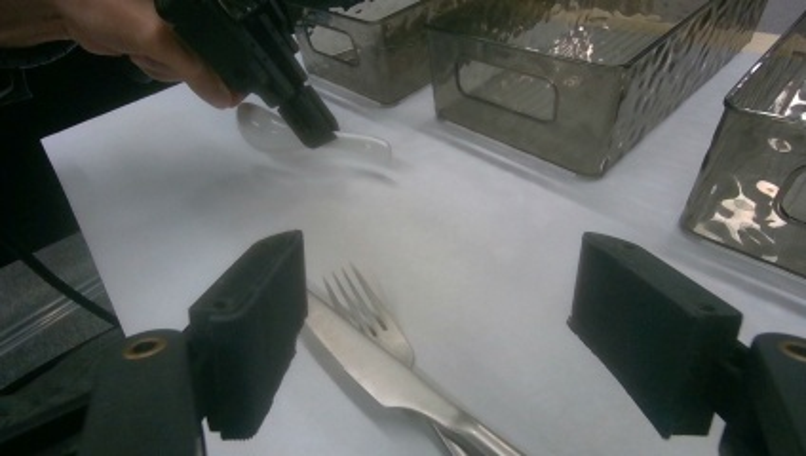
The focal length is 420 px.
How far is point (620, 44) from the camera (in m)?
0.395
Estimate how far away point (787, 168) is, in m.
0.174
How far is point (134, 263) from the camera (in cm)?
28.2
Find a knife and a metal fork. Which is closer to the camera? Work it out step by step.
Knife: pixel (384, 377), depth ~ 18.3 cm
Metal fork: pixel (356, 303), depth ~ 23.1 cm
Compare the depths: 18.3 < 23.1
Closer to the camera: knife
